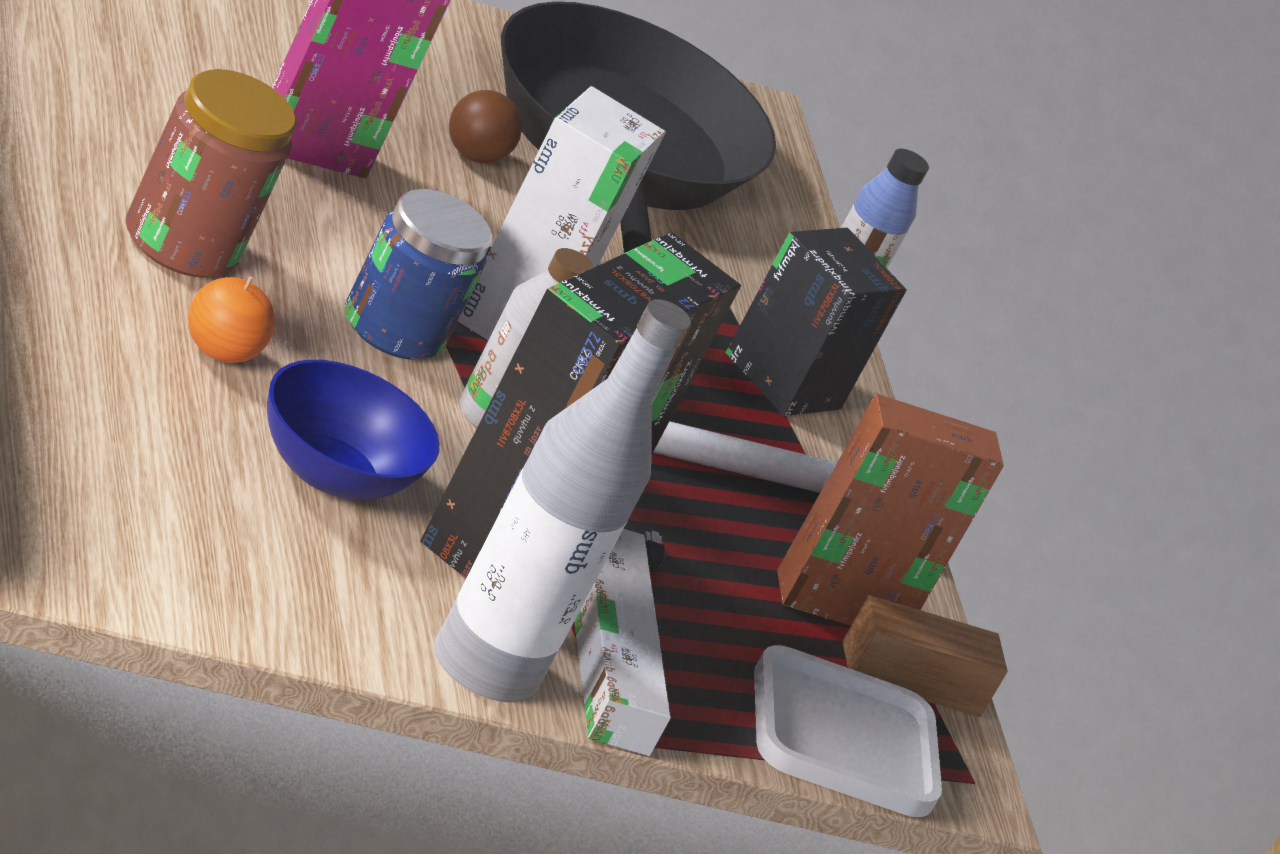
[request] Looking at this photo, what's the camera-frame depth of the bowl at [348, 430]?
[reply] about 11.0 feet
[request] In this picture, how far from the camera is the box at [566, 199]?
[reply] about 11.4 feet
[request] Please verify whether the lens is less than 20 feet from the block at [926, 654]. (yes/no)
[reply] yes
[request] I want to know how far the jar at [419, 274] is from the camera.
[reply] about 11.2 feet
